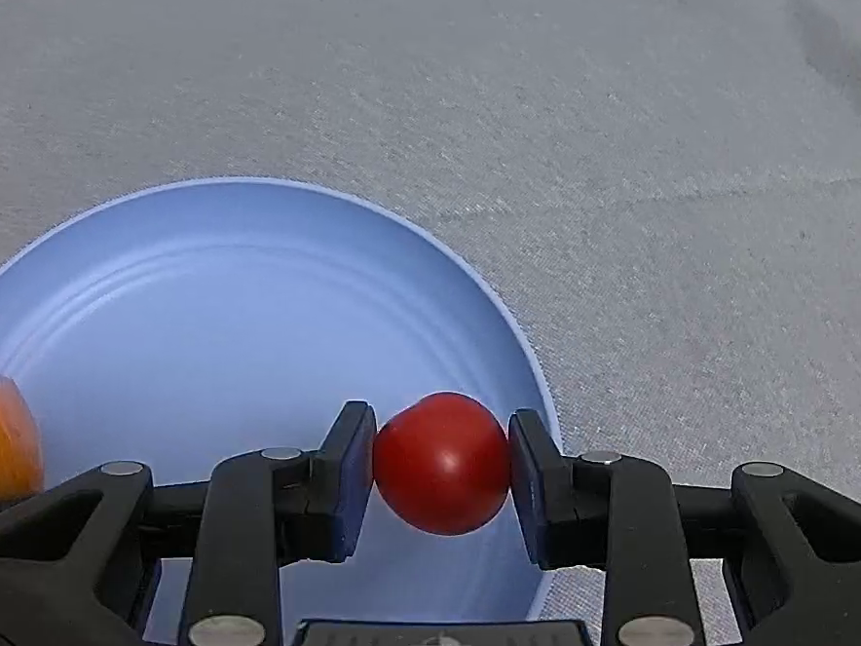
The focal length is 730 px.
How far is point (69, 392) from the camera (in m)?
0.21
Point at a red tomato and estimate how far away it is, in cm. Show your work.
Pixel: (441, 463)
Endpoints: (442, 393), (442, 535)
Size in pixels = 535 - 393 = 142 px
True size ≈ 2.8 cm
Distance from the camera = focal length × true size / size in pixels = 730 × 2.8 / 142 = 14.4 cm
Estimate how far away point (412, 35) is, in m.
0.33
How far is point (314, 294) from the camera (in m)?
0.24
